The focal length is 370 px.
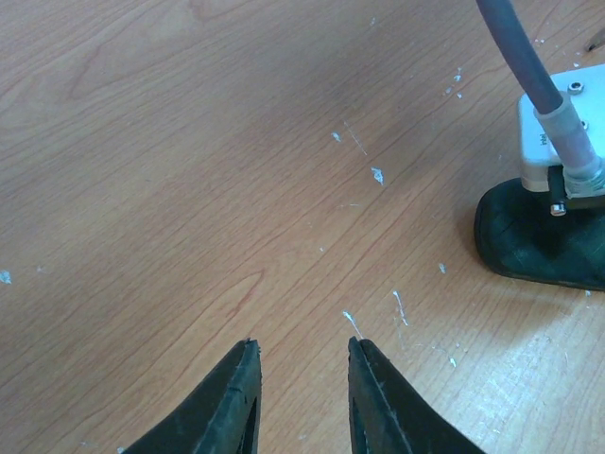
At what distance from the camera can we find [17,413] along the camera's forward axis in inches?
6.75

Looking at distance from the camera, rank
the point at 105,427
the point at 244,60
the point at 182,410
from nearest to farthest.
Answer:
the point at 182,410, the point at 105,427, the point at 244,60

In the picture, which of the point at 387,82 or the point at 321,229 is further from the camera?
the point at 387,82

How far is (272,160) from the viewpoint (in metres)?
0.236

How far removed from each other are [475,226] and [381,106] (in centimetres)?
10.5

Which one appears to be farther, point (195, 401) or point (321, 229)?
point (321, 229)

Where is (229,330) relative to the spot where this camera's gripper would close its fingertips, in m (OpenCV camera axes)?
(-0.039, 0.020, 0.102)

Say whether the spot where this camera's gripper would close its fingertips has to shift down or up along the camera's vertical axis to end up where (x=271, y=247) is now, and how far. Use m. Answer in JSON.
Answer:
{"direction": "up", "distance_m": 0.024}

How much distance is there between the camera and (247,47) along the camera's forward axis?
0.870 ft

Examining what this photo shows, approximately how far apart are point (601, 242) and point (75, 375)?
0.951 feet

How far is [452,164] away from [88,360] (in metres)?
0.248

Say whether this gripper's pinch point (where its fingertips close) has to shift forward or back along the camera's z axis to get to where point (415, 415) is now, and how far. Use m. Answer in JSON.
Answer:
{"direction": "back", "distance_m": 0.036}

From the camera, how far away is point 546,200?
0.209m

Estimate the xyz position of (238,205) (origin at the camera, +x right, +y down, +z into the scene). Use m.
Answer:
(-0.036, -0.014, 0.222)

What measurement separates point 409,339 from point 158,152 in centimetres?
18.6

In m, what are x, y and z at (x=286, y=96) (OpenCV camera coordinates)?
(-0.009, -0.091, 0.255)

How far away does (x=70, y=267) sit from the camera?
0.647 ft

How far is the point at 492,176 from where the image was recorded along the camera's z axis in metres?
0.255

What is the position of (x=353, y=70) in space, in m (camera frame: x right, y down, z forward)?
(0.039, -0.116, 0.271)

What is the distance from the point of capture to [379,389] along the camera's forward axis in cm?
6.8

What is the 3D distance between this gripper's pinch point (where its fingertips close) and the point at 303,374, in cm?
10.8

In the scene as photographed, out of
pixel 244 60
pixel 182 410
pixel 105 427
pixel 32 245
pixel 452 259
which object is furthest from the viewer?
pixel 244 60

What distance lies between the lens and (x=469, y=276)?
0.742 feet

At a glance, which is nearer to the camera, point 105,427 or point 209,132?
point 105,427

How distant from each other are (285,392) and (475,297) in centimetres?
12.6

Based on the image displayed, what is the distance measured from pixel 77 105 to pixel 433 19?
27.7 cm

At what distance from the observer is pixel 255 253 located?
0.700ft
